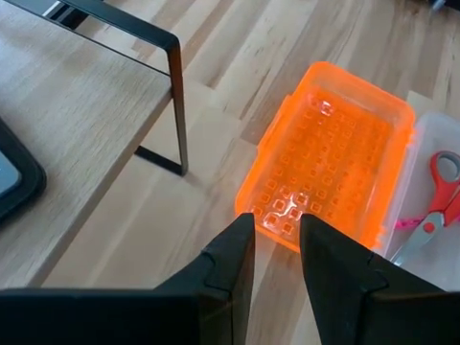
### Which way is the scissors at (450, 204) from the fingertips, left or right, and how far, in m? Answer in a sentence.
The lateral move that lines the hand up with the scissors at (450, 204) is 0.198 meters right.

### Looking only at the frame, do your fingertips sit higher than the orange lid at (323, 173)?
No.

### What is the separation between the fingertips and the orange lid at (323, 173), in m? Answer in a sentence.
The orange lid at (323, 173) sits 0.245 meters from the gripper's fingertips.

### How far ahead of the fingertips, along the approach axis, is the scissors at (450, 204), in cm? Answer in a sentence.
The along-axis distance from the fingertips to the scissors at (450, 204) works out to 20.2 centimeters.

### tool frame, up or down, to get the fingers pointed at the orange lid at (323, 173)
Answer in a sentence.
To aim directly at the orange lid at (323, 173), the end effector must shift, in its own frame, down.

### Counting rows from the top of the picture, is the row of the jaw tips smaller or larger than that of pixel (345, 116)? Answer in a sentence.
The row number is larger for the jaw tips.

